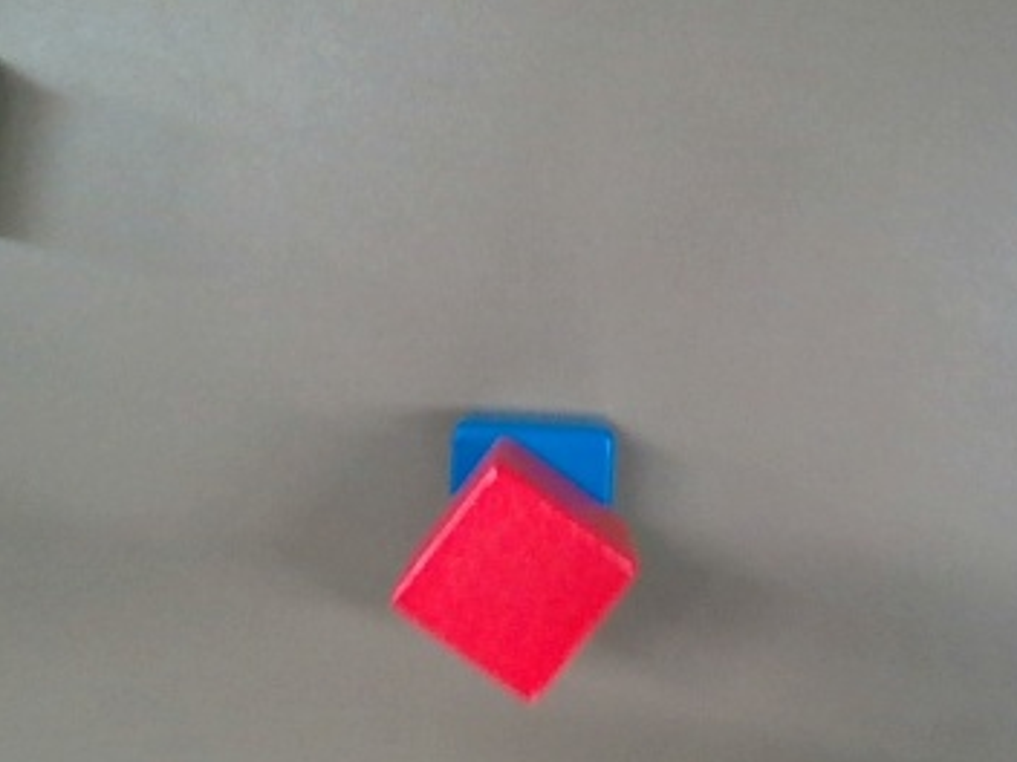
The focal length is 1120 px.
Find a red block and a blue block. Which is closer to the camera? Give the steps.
Red block: at (521, 570), depth ≈ 28.9 cm
Blue block: at (573, 445), depth ≈ 34.4 cm
Compare the depths: 28.9 < 34.4
Closer: red block
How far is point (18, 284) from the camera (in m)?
0.375
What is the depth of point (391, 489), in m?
0.390
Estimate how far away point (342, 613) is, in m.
0.396
